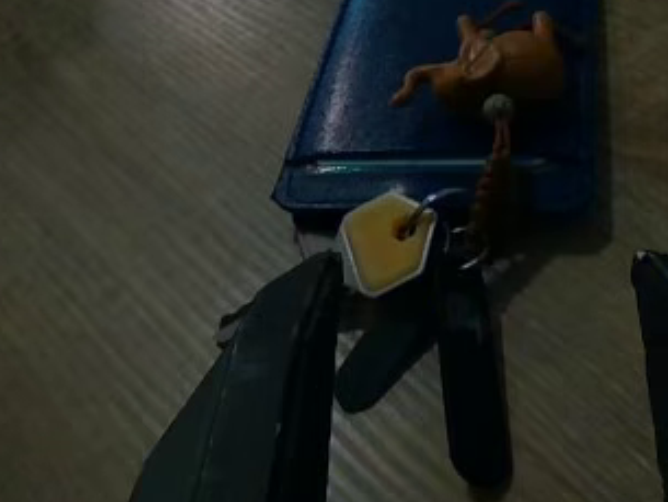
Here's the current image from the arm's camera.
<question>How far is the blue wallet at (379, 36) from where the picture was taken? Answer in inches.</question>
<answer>About 9.0 inches</answer>
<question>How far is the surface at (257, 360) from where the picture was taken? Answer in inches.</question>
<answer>About 3.5 inches</answer>
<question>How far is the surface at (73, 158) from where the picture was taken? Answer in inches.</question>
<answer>About 9.5 inches</answer>
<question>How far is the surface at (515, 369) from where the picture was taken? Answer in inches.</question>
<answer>About 6.6 inches</answer>
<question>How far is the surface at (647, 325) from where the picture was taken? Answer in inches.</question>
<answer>About 4.2 inches</answer>
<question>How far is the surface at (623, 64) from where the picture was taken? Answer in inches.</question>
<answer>About 8.4 inches</answer>
